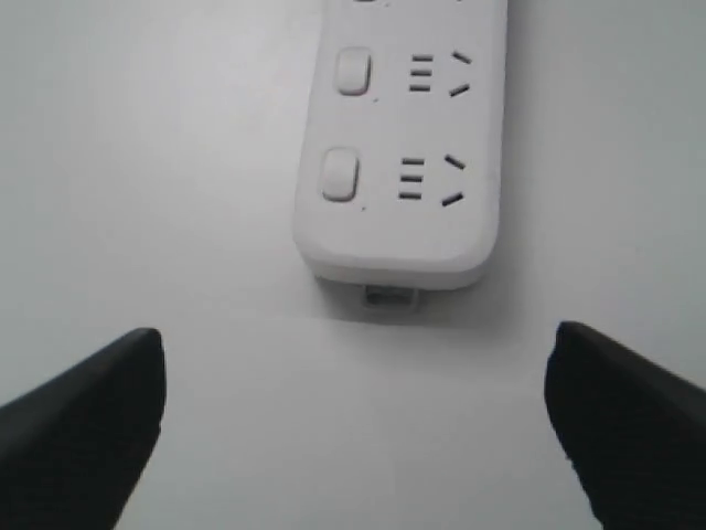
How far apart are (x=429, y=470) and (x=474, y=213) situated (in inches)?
3.44

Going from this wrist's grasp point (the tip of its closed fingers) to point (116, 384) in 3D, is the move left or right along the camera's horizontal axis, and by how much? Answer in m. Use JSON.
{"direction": "left", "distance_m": 0.044}

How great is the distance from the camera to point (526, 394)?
18.7 centimetres

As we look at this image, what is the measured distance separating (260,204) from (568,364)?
5.57 inches

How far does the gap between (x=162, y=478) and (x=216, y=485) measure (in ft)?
0.066

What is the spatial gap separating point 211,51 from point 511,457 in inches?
8.14

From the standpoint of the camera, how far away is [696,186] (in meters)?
0.205

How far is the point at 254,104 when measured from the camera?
23.6cm

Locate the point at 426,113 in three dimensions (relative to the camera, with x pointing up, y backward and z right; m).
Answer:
(0.043, -0.184, 0.025)

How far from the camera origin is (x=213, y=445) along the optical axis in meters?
0.195

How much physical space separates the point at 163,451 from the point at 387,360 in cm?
8.6

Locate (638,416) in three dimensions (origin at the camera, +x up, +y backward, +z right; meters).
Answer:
(-0.028, -0.088, 0.046)

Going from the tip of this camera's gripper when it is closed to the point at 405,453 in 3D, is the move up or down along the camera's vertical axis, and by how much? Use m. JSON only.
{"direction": "down", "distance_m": 0.041}

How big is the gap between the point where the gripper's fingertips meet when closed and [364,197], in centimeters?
7.2

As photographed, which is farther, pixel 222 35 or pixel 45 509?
pixel 222 35

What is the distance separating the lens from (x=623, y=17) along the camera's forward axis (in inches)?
9.10

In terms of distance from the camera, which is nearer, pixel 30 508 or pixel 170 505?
pixel 30 508

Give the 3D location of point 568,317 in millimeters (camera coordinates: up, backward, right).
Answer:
(-27, -194, 77)

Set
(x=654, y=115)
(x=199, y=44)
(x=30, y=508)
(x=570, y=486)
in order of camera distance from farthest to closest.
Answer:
(x=199, y=44) → (x=654, y=115) → (x=570, y=486) → (x=30, y=508)

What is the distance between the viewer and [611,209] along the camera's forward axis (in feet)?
0.671

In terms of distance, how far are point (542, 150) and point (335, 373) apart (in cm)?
11.8

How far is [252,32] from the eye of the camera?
24.9 centimetres

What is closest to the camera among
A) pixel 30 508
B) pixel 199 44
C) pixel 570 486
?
pixel 30 508

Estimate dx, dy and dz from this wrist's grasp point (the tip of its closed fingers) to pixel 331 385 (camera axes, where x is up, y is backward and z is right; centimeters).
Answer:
(-2.0, -7.6, -0.9)

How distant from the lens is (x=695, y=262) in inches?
7.70

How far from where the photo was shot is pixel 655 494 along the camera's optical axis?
0.273 feet

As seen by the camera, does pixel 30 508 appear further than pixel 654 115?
No
